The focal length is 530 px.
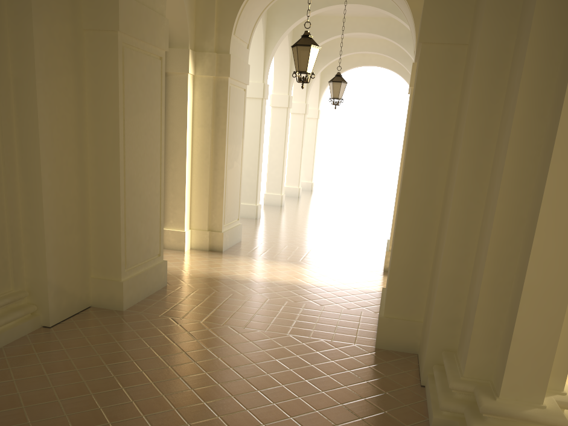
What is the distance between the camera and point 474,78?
16.9 feet

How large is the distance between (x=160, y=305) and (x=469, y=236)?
447cm

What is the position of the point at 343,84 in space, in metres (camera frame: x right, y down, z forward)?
(1.49, -3.18, 14.10)

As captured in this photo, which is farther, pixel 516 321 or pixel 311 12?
pixel 311 12

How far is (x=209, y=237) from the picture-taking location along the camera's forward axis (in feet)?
38.1

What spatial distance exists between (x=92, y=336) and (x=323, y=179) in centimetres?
3175

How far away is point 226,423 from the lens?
4.47 m

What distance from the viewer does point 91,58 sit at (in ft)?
22.8

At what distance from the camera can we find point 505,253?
4530 mm

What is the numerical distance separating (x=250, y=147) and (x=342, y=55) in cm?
879

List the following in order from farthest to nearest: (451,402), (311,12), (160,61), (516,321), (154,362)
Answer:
(311,12) > (160,61) > (154,362) > (451,402) > (516,321)

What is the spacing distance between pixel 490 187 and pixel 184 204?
752 cm

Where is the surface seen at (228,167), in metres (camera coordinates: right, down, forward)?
(-1.20, -0.96, 11.71)

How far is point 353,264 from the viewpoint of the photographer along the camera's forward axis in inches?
447

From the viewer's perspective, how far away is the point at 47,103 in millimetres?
6258

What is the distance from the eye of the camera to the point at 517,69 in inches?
181

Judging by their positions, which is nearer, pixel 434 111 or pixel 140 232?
pixel 434 111

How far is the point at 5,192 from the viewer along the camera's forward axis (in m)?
6.07

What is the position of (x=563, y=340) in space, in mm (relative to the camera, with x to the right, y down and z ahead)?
(2425, 1100, 4506)

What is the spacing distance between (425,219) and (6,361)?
4942 millimetres

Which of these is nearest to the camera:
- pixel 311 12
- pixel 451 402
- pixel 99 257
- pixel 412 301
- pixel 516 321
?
pixel 516 321

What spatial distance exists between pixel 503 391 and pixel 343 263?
7.08 meters

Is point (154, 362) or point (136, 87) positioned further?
point (136, 87)
